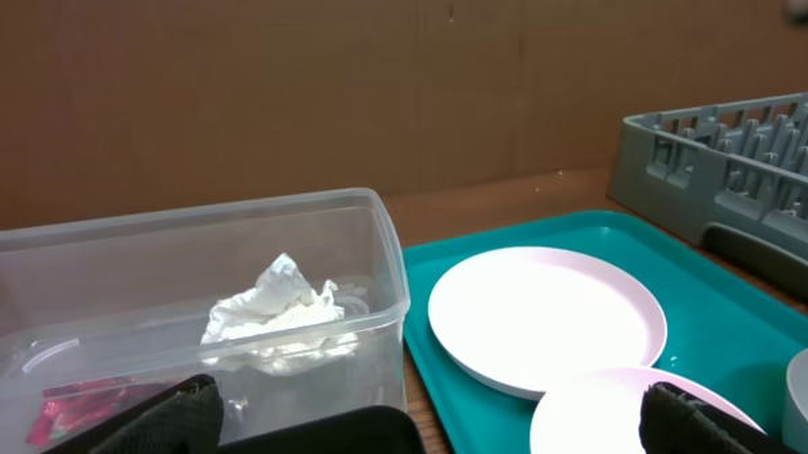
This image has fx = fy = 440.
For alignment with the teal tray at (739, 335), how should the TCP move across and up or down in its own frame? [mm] right by 243, down by 145
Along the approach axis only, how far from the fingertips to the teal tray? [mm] 209
